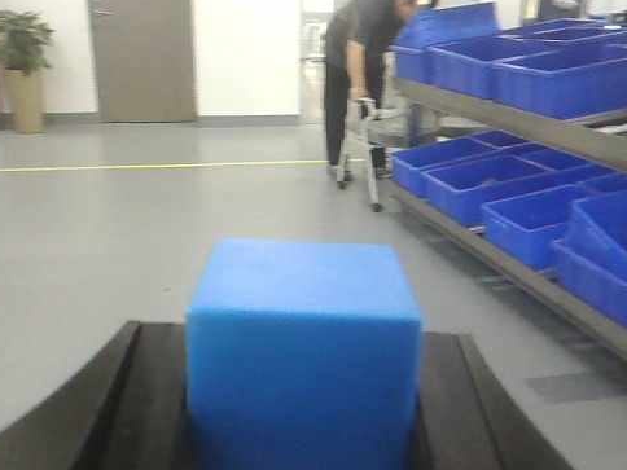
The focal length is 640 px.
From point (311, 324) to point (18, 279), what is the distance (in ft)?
8.612

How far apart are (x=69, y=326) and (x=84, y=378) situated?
220.0cm

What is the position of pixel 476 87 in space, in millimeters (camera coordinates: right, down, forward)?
(599, -547, 2410)

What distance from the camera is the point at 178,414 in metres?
0.091

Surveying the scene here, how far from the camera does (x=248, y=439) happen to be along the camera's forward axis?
9.6 cm

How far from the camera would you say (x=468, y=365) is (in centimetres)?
10.6

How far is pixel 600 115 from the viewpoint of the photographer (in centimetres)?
205.6

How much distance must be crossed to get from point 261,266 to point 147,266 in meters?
2.611

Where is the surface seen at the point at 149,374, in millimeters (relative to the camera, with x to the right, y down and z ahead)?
(-25, 22, 97)

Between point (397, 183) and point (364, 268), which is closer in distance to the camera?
point (364, 268)

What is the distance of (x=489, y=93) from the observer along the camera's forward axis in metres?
2.351

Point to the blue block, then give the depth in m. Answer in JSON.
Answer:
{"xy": [306, 400], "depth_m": 0.093}

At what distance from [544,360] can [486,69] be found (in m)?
1.025

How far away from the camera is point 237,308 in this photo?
0.088 m

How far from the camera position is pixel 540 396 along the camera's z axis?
6.203 feet

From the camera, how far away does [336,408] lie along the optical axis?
0.094m

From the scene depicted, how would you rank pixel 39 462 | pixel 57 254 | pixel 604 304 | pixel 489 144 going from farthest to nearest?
1. pixel 489 144
2. pixel 57 254
3. pixel 604 304
4. pixel 39 462

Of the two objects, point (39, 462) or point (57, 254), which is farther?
point (57, 254)
